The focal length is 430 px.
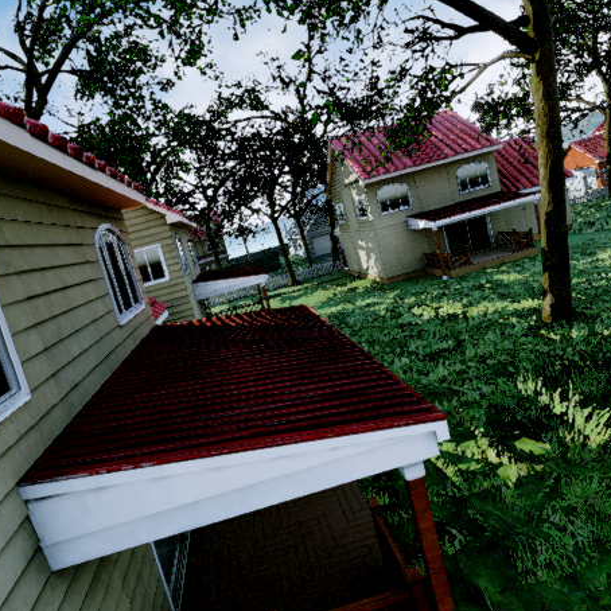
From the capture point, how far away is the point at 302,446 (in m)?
3.34

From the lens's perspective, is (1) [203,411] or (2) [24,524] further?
(1) [203,411]

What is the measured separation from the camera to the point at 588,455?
7.65 metres

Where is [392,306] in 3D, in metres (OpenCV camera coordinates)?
(3.96, -0.01, 20.71)

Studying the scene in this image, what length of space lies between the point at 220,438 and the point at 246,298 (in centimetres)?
3271

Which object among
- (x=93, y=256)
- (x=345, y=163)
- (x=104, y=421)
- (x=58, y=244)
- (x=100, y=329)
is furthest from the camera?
(x=345, y=163)

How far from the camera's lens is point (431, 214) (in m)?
25.0

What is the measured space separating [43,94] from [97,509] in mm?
34792

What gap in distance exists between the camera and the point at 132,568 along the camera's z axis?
4.65m

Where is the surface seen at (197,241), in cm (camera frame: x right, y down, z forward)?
(-1446, -848, 5539)

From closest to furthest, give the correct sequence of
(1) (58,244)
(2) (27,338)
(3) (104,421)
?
1. (2) (27,338)
2. (3) (104,421)
3. (1) (58,244)

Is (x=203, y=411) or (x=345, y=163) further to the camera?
(x=345, y=163)

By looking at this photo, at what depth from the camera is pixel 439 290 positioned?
21.4 meters

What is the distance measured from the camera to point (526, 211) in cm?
2856

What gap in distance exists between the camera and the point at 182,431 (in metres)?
3.66

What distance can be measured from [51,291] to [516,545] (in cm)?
673

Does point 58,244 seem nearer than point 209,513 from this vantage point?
No

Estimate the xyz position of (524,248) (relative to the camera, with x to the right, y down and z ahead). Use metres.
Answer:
(11.72, -3.16, 24.55)

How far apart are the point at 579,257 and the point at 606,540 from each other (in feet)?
60.6

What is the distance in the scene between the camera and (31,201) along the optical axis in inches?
171

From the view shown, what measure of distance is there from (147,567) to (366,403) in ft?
11.4

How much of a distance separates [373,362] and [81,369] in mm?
3247

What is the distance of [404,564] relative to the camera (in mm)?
4673
